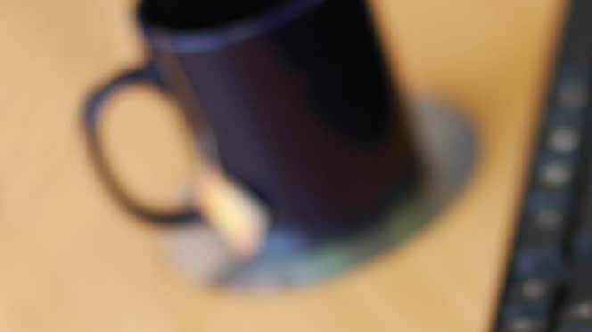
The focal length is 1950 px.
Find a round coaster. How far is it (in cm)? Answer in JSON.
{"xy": [363, 240], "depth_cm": 70.8}
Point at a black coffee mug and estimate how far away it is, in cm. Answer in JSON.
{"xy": [274, 79], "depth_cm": 66.1}
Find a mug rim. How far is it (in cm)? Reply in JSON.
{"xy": [259, 19], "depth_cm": 65.6}
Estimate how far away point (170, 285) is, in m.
0.729
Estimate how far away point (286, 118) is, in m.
0.672
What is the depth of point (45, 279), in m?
0.754
